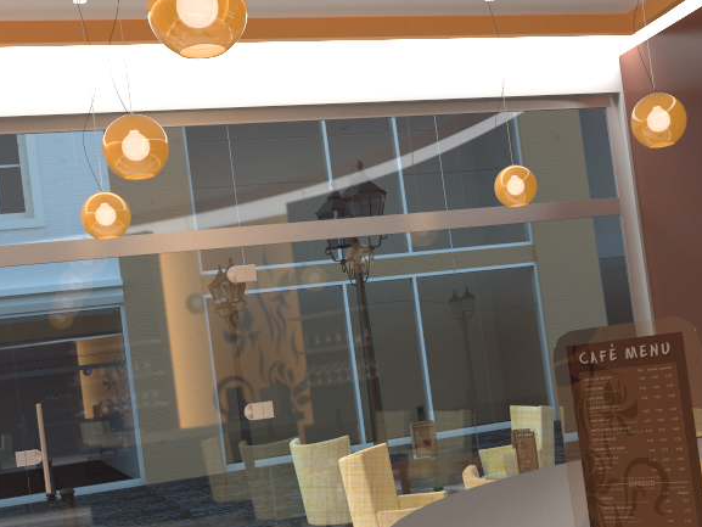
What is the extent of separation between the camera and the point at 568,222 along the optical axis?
343 inches

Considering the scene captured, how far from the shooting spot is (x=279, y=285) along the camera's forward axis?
7954 mm

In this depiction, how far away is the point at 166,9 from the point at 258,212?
15.8ft

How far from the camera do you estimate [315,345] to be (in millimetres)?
7973

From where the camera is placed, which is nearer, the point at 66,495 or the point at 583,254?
the point at 66,495

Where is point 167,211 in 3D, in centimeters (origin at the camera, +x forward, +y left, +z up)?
(779, 130, 37)

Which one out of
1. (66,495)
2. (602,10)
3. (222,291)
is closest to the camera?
(66,495)

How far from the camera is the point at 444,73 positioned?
8.47m

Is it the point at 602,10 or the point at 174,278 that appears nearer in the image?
the point at 174,278

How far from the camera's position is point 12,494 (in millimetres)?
7231

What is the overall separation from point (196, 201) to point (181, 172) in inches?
9.1

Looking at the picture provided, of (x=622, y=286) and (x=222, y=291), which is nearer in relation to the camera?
(x=222, y=291)

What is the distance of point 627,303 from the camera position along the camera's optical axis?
878 centimetres

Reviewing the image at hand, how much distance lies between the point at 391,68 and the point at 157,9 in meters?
5.27

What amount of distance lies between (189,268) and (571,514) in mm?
5602

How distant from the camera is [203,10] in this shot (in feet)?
10.4

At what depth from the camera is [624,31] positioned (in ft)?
27.9

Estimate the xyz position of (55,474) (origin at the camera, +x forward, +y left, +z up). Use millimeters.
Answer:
(7327, 1997, -1425)

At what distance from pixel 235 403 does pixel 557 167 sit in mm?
3243

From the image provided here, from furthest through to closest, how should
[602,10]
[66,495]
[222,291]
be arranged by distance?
[602,10] > [222,291] > [66,495]

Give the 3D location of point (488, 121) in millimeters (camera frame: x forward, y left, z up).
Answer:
(8631, -1097, 1130)

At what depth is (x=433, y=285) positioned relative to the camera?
27.3 feet

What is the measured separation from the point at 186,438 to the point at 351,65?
9.94 ft
